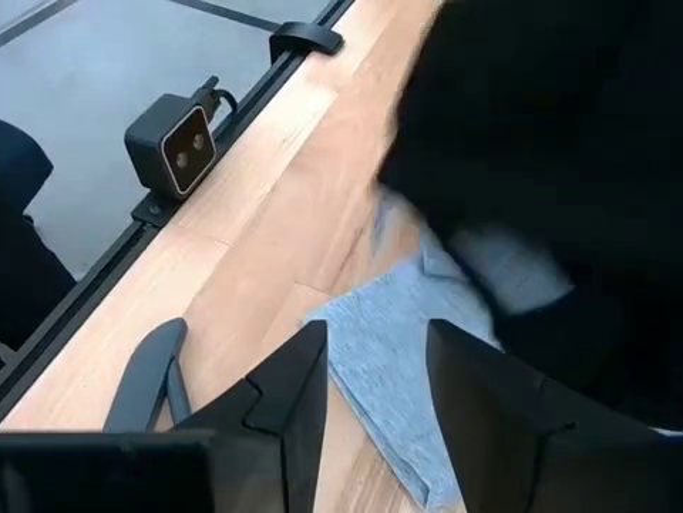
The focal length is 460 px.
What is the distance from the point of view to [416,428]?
22.5 cm

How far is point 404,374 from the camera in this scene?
0.793ft

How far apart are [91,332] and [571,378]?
0.757 ft

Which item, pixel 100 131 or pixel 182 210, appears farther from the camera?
pixel 100 131

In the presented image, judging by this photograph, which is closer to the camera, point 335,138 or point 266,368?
point 266,368

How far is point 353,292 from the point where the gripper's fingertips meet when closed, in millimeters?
159

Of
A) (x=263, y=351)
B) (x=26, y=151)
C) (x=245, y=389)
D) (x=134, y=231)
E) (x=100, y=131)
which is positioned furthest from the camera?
(x=100, y=131)

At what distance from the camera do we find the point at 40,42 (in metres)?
1.784

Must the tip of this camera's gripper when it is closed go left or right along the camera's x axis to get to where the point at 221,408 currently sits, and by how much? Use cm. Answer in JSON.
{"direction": "left", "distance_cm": 2.5}

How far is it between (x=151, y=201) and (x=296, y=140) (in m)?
0.112

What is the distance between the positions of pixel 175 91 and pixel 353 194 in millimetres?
1548

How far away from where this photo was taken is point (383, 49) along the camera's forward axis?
417 mm

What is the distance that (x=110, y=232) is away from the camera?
1.263 m

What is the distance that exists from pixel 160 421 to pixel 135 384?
21 mm

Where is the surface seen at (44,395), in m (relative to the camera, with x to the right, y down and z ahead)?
(-0.147, 0.069, 0.222)

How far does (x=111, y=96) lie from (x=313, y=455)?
1827mm

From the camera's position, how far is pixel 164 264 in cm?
27.0

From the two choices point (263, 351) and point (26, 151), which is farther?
point (26, 151)

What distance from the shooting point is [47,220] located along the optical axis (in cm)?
128.2

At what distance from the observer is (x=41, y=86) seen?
1.620 metres

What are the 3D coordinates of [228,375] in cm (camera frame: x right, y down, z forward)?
(-5.8, 6.1, 23.5)

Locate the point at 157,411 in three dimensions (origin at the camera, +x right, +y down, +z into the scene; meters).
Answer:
(-0.088, 0.074, 0.216)

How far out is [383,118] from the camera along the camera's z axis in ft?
1.183

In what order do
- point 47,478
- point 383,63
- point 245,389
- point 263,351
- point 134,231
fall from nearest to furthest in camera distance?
1. point 47,478
2. point 245,389
3. point 263,351
4. point 134,231
5. point 383,63

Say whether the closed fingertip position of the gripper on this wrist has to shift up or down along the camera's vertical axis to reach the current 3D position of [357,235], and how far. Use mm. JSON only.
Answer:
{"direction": "up", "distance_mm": 32}

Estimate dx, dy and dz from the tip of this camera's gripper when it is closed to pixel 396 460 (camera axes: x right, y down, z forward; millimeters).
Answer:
(18, 76, 106)

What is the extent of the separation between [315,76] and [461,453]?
35.9 cm
